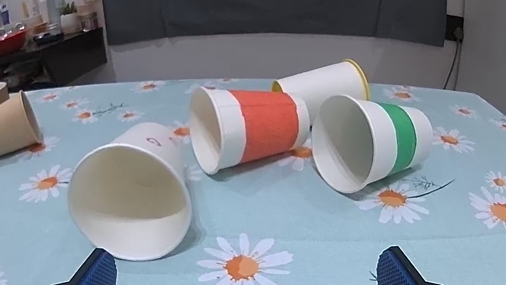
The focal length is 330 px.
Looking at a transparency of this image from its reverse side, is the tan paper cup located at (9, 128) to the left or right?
right
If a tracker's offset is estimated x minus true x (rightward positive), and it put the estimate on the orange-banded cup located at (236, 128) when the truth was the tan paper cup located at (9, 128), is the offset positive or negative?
positive
